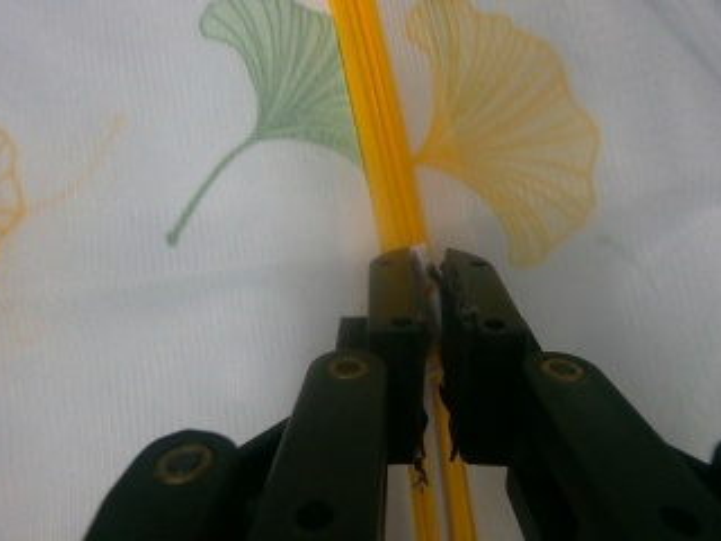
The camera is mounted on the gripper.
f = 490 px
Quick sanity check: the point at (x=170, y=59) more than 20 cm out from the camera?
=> no
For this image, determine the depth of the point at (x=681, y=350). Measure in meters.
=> That's 0.12 m.
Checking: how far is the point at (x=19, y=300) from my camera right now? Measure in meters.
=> Around 0.11 m.
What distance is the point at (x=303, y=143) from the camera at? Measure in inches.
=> Close to 5 in.
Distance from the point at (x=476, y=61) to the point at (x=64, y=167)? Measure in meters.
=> Best guess: 0.10 m.
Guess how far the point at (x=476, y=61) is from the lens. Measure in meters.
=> I'd say 0.13 m.
